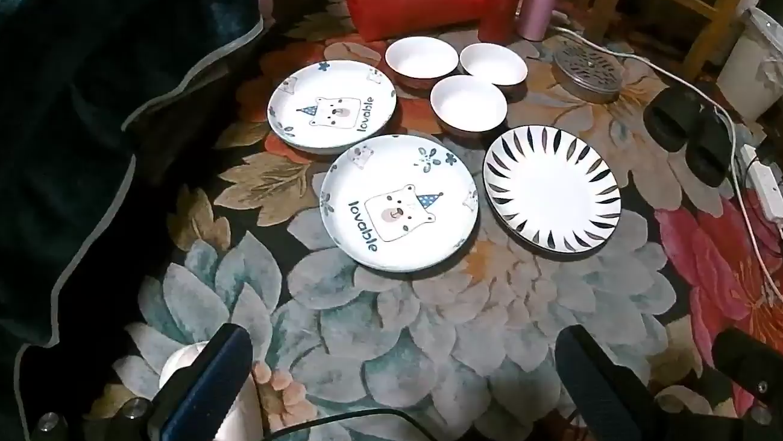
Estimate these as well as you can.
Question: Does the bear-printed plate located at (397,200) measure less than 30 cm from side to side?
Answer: yes

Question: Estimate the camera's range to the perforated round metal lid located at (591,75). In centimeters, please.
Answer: 57 cm

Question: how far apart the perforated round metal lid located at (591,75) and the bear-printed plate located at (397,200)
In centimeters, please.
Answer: 43 cm

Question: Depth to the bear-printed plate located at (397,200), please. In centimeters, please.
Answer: 46 cm

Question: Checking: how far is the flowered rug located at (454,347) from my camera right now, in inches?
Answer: 15 in

